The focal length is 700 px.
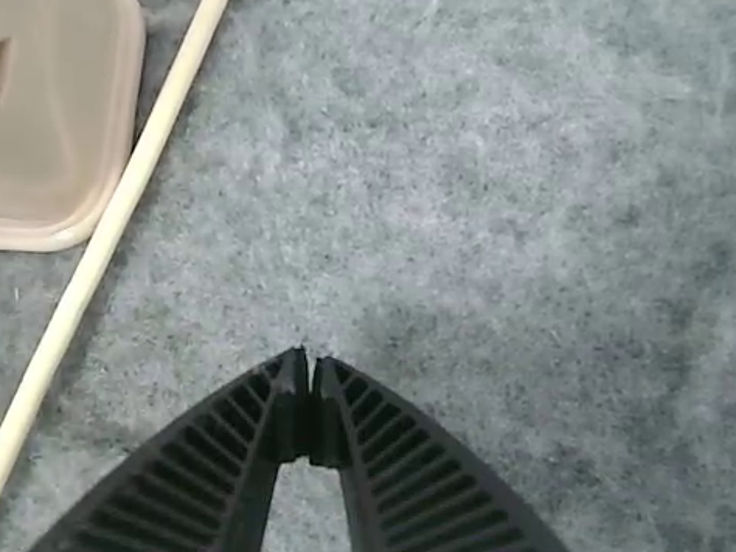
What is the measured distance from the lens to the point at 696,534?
0.430 ft

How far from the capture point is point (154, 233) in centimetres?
16.3

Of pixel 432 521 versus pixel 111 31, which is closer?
pixel 432 521

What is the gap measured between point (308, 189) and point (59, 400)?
0.073 metres

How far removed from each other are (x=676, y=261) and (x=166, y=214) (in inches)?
4.41

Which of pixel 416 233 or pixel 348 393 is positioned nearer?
pixel 348 393

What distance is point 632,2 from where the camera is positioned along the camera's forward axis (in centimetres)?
15.7

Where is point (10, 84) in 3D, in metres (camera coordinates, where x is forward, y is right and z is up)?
(0.132, -0.068, 0.036)

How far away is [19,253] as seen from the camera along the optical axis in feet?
0.550

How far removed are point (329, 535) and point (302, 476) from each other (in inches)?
0.50

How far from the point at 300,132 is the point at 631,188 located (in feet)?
0.244

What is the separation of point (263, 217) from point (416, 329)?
4.4cm

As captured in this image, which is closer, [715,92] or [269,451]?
[269,451]

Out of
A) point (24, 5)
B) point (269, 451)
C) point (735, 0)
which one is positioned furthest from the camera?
point (735, 0)

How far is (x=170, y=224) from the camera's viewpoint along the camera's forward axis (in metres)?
0.163

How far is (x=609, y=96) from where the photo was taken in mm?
153

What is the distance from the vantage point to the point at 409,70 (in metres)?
0.162

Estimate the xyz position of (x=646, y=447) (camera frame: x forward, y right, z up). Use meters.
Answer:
(0.136, 0.053, -0.033)

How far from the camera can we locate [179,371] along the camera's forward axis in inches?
6.09

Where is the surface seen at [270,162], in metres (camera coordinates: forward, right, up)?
(0.163, -0.023, 0.027)

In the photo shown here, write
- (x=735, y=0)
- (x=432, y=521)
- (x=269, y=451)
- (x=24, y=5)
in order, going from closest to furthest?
(x=432, y=521) < (x=269, y=451) < (x=24, y=5) < (x=735, y=0)

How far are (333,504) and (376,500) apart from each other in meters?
0.054

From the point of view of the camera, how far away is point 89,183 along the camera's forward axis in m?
0.160
